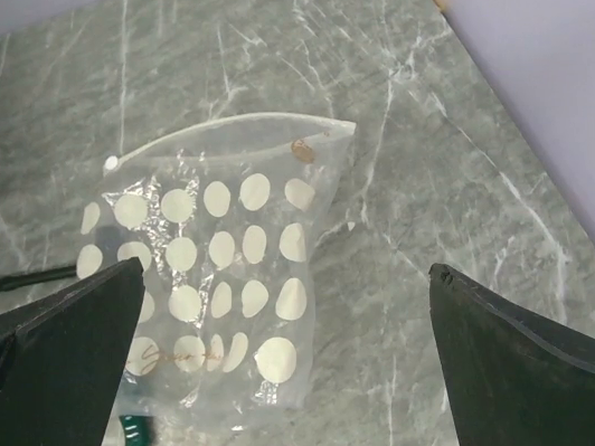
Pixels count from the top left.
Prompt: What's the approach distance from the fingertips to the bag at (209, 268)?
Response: around 14.3 centimeters

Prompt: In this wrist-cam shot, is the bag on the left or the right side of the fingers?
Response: left

